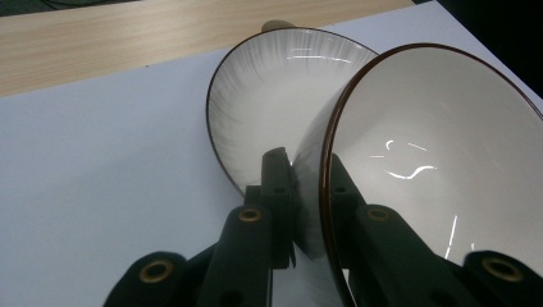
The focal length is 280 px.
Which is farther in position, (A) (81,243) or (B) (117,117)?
(B) (117,117)

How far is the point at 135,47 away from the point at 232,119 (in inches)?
5.06

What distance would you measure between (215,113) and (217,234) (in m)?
0.076

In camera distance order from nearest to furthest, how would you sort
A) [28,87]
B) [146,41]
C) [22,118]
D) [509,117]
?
[509,117] → [22,118] → [28,87] → [146,41]

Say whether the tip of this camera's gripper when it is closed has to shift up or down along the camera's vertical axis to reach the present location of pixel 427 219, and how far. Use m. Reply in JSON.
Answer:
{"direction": "down", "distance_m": 0.024}

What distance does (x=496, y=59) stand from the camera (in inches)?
13.69

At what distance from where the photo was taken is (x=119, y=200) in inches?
6.44

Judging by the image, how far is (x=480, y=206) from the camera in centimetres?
11.7

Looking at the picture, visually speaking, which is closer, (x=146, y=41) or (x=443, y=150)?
(x=443, y=150)

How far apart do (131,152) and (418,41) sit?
0.328m

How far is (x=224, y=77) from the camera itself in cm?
19.2

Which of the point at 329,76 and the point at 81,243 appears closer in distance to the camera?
the point at 81,243

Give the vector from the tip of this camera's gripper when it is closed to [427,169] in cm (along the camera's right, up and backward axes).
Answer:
(6.6, 0.0, -2.1)

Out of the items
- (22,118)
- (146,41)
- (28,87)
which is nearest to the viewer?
(22,118)

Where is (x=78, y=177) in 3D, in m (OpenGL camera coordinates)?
(-0.114, -0.014, -0.164)

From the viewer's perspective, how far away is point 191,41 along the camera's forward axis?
266mm

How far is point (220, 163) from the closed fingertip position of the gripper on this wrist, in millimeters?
57

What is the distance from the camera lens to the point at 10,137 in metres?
0.164

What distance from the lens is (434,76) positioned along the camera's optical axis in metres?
0.105

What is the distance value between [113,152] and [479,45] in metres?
0.434

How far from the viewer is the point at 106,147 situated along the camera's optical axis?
176mm

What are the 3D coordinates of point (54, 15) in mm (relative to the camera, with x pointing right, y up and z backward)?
(-188, 120, -239)

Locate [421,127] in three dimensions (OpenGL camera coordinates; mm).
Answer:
(70, 12, -128)

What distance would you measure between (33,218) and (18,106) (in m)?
0.076

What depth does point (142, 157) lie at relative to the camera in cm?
17.9

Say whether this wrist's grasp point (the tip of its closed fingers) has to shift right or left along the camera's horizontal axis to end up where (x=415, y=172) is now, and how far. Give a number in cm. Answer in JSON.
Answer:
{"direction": "right", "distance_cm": 6.2}

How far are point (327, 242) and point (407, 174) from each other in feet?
0.305
